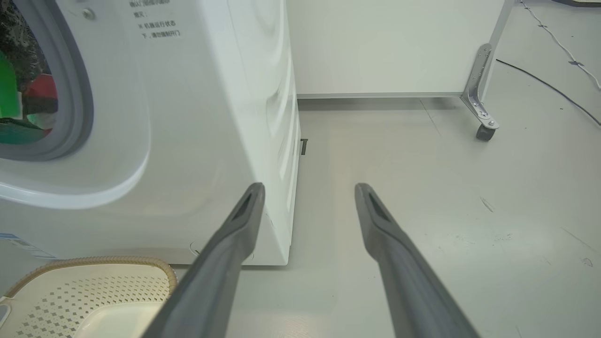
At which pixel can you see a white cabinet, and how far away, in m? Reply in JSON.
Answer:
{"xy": [375, 47], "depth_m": 0.671}

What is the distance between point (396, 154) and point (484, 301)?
0.393 metres

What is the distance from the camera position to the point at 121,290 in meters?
0.380

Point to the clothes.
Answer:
[40, 91]

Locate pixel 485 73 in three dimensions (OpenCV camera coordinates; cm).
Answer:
(58.0, -29.0, 69.7)

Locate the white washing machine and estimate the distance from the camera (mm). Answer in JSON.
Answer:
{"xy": [211, 117], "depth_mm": 199}

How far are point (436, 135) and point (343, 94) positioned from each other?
0.324 meters

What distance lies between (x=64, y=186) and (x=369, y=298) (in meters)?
0.502

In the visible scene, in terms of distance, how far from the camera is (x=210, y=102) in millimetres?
189

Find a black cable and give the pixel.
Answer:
[549, 85]

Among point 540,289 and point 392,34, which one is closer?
point 540,289

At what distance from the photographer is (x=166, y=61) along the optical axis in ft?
0.544

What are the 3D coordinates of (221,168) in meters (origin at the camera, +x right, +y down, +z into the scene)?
(-0.082, 0.001, 0.244)

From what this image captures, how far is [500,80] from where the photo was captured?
951mm

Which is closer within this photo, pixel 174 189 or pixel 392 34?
pixel 174 189

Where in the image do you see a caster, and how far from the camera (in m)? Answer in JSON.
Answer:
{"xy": [482, 130], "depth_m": 0.666}

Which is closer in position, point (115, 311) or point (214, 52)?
point (214, 52)

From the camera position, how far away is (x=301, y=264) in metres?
0.451

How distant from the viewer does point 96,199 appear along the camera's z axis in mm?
305

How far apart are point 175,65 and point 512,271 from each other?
61.6cm

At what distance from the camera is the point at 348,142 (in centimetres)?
71.5

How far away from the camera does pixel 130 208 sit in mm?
305
